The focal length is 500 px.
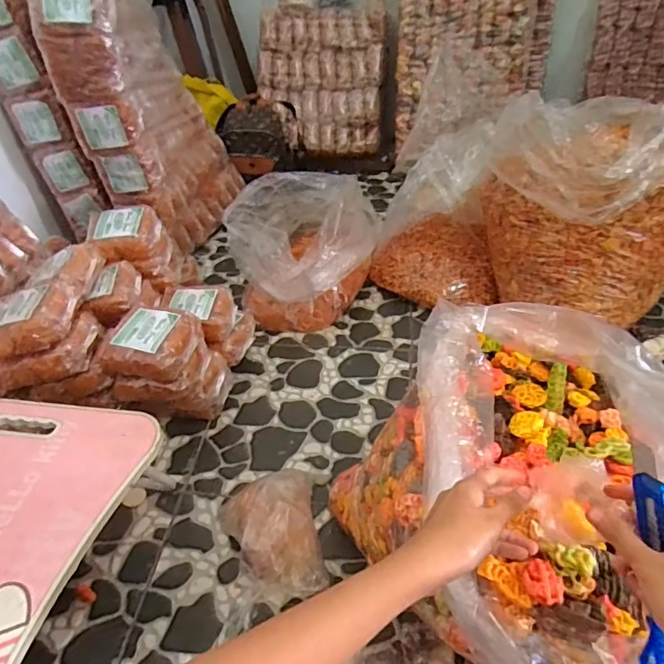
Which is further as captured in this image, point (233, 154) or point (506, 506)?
point (233, 154)

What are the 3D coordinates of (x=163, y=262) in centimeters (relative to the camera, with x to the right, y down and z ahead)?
(-36.1, -14.8, 108.4)

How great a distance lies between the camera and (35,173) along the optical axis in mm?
1258

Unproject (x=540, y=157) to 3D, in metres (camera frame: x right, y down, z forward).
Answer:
(0.357, -0.299, 0.862)

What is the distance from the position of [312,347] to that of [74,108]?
70.5 centimetres

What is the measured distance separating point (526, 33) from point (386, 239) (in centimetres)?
74.7

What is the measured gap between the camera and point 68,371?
833mm

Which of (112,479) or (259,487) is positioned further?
(259,487)

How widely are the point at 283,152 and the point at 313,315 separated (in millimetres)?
754

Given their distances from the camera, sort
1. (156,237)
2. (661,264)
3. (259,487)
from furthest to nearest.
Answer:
(156,237), (661,264), (259,487)

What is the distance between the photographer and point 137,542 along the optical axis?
0.80 meters

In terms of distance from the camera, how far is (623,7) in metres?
1.42

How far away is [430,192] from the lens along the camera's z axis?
113.8 centimetres

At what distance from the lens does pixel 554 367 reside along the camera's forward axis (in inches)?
23.61

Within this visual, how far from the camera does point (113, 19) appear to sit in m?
0.98

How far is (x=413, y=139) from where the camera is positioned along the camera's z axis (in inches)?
58.78

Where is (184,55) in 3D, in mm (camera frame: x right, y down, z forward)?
(-511, -961, 1751)

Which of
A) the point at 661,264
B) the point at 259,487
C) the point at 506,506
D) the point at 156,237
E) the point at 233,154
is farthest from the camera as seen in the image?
the point at 233,154

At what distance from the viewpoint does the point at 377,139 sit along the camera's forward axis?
5.552ft

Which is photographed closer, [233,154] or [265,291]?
[265,291]

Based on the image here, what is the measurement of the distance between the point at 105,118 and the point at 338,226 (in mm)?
556

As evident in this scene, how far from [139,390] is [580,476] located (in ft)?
2.27

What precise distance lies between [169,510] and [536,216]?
0.85 metres
